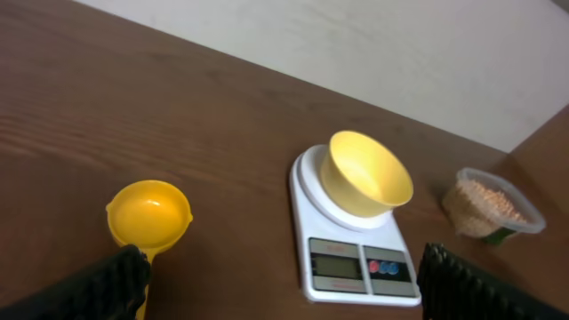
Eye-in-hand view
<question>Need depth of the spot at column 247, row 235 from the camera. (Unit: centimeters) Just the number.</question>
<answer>30.7</answer>
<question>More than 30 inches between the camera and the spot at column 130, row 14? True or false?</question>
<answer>False.</answer>
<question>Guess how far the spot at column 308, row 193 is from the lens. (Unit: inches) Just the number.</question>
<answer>13.6</answer>
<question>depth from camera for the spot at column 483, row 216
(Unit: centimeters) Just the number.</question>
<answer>44.5</answer>
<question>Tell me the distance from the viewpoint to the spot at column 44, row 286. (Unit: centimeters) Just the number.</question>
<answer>20.5</answer>
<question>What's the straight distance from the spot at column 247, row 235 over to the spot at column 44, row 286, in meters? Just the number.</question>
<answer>0.168</answer>
